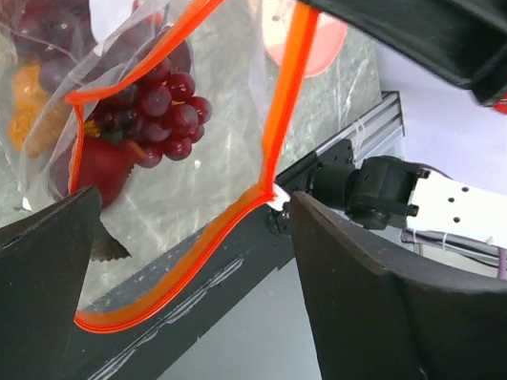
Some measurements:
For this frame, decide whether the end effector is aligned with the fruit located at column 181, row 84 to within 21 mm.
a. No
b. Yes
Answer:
a
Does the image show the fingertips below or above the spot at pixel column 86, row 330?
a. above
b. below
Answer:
a
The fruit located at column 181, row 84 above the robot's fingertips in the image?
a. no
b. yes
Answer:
b
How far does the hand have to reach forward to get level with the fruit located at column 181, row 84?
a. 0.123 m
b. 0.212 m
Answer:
a
